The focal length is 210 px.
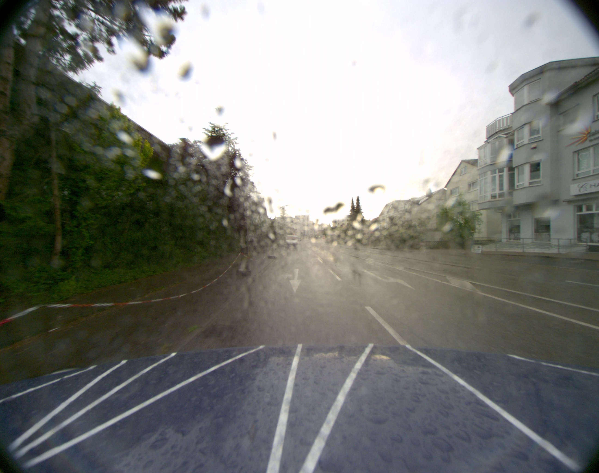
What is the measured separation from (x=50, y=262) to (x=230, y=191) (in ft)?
34.5

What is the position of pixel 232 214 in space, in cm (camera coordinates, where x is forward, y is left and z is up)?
(1514, 490, 176)

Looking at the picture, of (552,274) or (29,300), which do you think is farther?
(552,274)

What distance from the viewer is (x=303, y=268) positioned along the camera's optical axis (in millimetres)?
11916

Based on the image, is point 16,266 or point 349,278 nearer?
point 16,266

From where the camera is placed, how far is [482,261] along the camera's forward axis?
1291 cm

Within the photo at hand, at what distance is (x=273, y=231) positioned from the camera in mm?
30071

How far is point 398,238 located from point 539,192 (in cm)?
1406

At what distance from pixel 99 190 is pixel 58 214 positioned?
46.1 inches

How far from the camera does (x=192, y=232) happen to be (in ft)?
38.0

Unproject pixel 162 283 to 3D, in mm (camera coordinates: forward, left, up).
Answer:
(7596, 4977, -1616)

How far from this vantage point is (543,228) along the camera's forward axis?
1794 centimetres

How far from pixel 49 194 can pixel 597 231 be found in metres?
25.0

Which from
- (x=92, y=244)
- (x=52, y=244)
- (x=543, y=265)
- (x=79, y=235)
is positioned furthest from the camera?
(x=543, y=265)

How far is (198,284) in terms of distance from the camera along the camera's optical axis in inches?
313

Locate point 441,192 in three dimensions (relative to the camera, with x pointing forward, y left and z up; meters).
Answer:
(41.32, -27.70, 9.04)

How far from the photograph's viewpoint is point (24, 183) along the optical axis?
5342 millimetres

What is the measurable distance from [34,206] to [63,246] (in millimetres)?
1845

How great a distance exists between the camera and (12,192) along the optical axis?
513 cm

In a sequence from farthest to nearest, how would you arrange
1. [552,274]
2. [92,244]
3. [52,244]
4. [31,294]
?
[552,274]
[92,244]
[52,244]
[31,294]

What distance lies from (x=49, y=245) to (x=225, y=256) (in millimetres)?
10957

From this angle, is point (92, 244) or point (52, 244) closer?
point (52, 244)

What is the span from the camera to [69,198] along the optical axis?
20.8 ft
